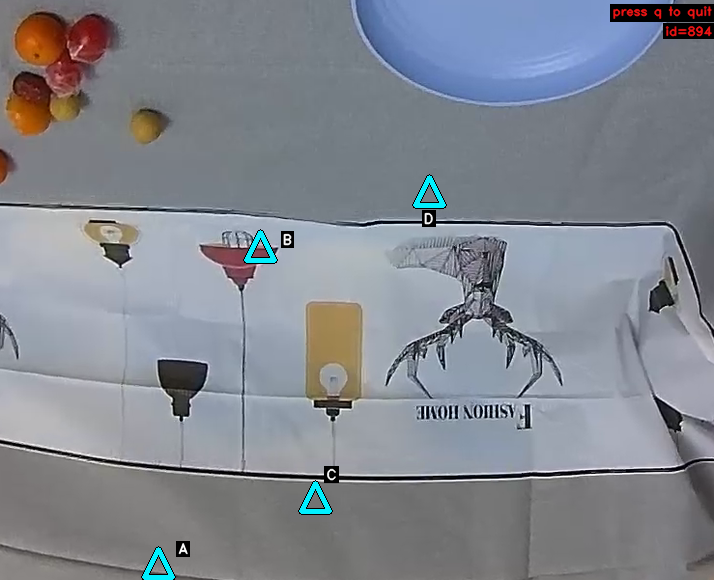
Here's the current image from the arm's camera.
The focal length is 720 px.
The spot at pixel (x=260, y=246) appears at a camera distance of 74.5 centimetres.
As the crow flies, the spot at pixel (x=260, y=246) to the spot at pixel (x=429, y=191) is 19.6 centimetres.
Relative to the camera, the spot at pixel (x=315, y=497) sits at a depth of 78.2 centimetres.
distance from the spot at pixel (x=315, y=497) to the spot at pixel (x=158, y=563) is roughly 19.8 centimetres
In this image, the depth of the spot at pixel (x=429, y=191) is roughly 64.9 centimetres.
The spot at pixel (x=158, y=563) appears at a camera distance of 76.1 centimetres.
